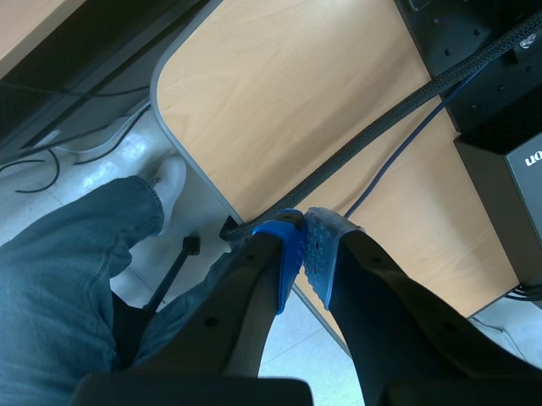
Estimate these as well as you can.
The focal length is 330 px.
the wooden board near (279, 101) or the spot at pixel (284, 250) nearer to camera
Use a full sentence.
Of the wooden board near (279, 101) and the spot at pixel (284, 250), nearest the camera position is the spot at pixel (284, 250).
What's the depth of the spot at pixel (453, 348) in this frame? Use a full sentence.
From the viewpoint of this photo, the spot at pixel (453, 348) is 6.1 cm away.
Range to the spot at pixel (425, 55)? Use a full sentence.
In camera coordinates, the spot at pixel (425, 55) has a depth of 31.2 cm.
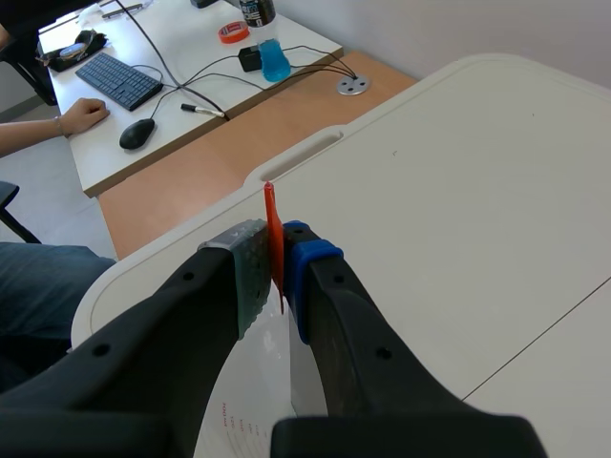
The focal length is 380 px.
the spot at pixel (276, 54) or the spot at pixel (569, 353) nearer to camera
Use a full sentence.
Of the spot at pixel (276, 54) and the spot at pixel (569, 353), nearest the camera position is the spot at pixel (569, 353).
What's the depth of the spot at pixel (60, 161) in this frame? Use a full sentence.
From the viewpoint of this photo, the spot at pixel (60, 161) is 226.6 cm away.
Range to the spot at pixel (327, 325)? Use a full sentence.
In camera coordinates, the spot at pixel (327, 325) has a depth of 8.3 cm.
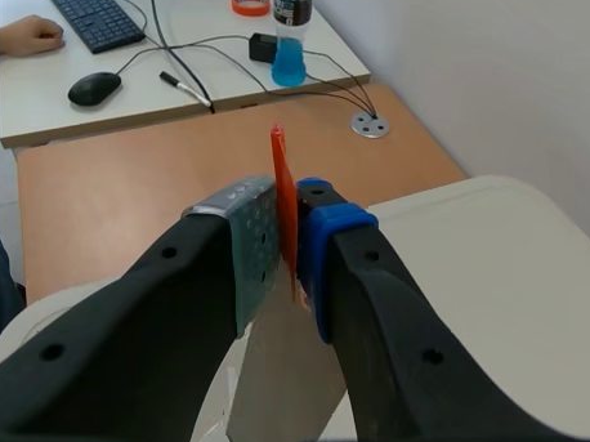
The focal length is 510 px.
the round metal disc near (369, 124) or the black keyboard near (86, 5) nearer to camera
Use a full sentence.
Of the round metal disc near (369, 124) and the black keyboard near (86, 5), nearest the camera position is the round metal disc.
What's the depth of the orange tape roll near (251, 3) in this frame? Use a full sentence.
From the viewpoint of this photo, the orange tape roll near (251, 3) is 117.4 cm away.
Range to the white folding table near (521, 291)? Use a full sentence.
In camera coordinates, the white folding table near (521, 291) has a depth of 45.7 cm.
